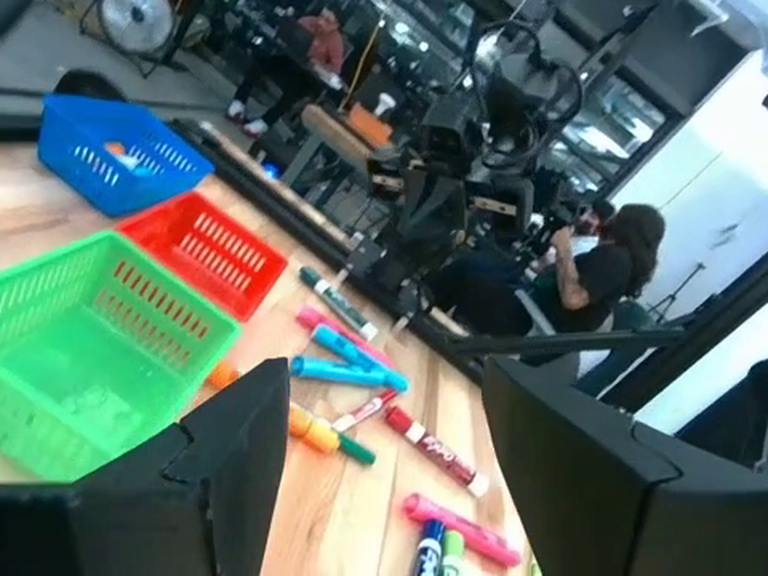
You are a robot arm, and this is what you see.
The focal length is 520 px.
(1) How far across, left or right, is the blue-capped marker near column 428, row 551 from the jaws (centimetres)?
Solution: right by 4.9
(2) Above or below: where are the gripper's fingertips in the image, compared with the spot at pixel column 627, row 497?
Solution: above
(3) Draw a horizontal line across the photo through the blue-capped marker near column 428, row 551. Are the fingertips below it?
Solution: no
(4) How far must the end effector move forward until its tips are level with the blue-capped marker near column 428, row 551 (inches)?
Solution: 7.4
